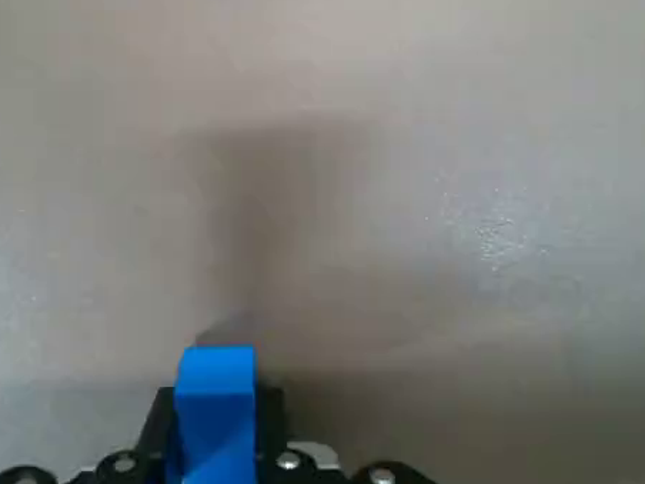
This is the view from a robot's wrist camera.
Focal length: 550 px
**How far off is the small blue magnetic cube near (216, 380) from the hand's fingertips? Measure in m.**
0.028 metres

